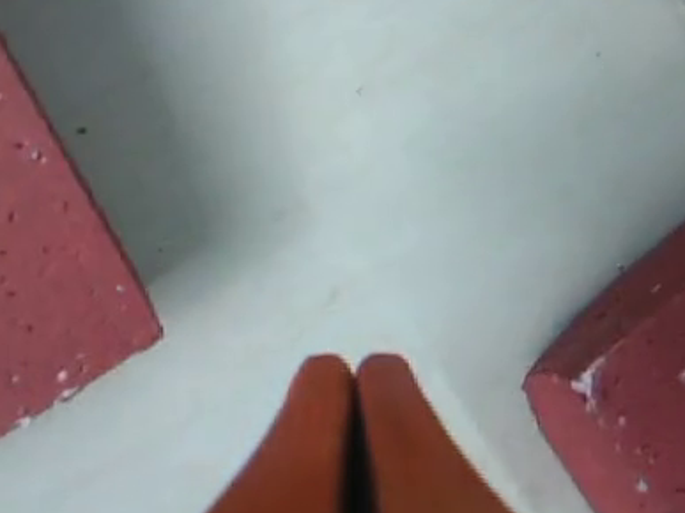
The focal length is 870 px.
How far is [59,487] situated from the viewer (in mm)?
227

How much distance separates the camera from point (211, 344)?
0.773 feet

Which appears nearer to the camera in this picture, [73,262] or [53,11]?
[73,262]

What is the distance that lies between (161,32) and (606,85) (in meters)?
0.133

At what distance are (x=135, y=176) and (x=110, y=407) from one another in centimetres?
6.1

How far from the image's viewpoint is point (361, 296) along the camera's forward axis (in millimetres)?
244

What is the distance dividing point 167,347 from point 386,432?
0.148 meters

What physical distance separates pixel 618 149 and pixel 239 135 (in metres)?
0.114

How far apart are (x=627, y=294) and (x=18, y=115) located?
0.159m

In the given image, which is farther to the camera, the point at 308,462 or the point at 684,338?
the point at 684,338

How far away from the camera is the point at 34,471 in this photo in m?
0.226

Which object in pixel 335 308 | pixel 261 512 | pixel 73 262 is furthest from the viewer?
pixel 335 308

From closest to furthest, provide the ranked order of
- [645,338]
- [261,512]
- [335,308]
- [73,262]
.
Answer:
[261,512] → [73,262] → [645,338] → [335,308]

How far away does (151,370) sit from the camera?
0.232m

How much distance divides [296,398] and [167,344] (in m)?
0.137

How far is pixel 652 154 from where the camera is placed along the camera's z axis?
0.864ft

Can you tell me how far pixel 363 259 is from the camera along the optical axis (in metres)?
0.245

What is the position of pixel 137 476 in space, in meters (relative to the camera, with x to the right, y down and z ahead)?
(-0.053, 0.056, 0.231)

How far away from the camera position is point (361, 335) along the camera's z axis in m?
0.244

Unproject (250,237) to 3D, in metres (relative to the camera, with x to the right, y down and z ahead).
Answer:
(-0.025, -0.005, 0.239)

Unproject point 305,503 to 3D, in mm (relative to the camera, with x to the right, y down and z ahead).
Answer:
(-3, 22, 82)

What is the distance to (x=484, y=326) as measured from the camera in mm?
250

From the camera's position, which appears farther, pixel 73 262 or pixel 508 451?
pixel 508 451
